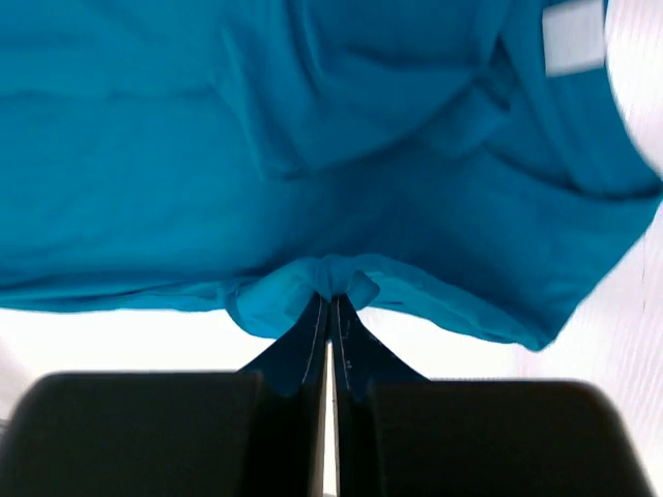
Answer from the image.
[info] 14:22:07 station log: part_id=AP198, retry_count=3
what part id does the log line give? AP198
What depth does the camera see the surface at 444,179 at? 228mm
Which is the more faraway one, the surface at 493,300 or the surface at 77,195? the surface at 77,195
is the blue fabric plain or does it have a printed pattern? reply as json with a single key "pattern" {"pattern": "plain"}
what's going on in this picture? a black two-fingered gripper is pinching the edge of a rumpled blue cloth, maybe a garment, lying on a pale surface.
Which object has the greater depth, the bunched cloth near 342,155 or the white neck tag near 573,37? the bunched cloth
